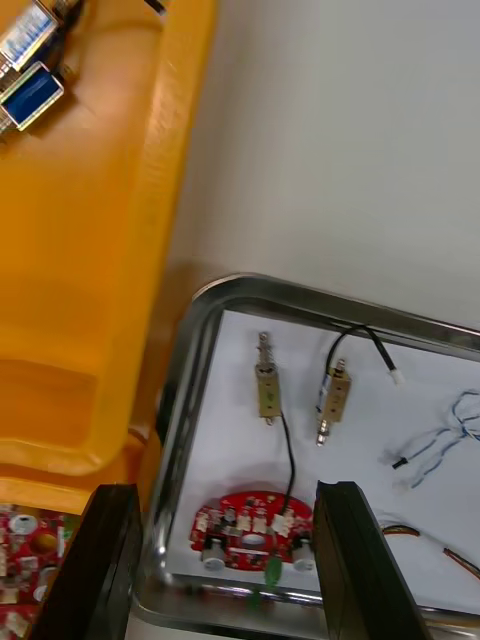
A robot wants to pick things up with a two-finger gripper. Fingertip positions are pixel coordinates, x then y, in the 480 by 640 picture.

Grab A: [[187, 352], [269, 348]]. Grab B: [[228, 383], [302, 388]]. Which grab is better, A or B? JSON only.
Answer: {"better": "B", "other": "slips"}

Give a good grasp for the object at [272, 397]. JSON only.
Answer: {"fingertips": [[238, 384], [294, 381]]}

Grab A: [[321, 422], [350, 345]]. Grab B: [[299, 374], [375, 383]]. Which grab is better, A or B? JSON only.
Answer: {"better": "B", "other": "slips"}

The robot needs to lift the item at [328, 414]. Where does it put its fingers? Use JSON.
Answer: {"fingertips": [[304, 397], [361, 400]]}

